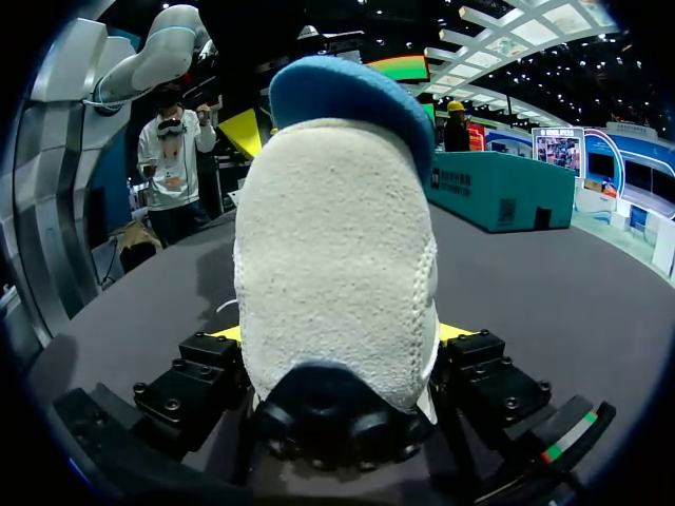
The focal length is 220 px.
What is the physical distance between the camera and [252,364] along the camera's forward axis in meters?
0.055

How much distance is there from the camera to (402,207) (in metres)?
0.056

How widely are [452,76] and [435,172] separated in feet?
24.661

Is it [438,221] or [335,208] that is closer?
[335,208]

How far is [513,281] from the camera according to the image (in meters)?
0.184

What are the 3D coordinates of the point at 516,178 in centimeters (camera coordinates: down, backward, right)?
(-11.2, -29.2, 30.3)

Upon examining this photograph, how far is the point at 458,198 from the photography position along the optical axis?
43.3 centimetres

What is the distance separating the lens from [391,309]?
0.052 meters

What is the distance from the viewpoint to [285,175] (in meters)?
0.055

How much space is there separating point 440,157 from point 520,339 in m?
0.492

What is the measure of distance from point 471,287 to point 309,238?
196 mm

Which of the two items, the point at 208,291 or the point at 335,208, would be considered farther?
the point at 208,291

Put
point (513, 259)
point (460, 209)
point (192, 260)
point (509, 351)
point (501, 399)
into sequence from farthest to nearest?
point (460, 209), point (192, 260), point (513, 259), point (509, 351), point (501, 399)

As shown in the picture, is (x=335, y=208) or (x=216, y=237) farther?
(x=216, y=237)

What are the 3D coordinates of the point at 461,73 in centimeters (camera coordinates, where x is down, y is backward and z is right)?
(-530.3, -474.0, 372.0)

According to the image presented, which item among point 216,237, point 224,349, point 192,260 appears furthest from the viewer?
point 216,237

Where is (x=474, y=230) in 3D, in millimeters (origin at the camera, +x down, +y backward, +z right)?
(-22, -349, 234)

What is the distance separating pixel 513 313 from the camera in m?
0.141

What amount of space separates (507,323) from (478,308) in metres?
0.031

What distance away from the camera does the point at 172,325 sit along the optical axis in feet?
0.489

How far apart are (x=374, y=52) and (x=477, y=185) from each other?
7409 mm

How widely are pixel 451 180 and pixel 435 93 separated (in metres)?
7.457

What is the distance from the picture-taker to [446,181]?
48.2 centimetres
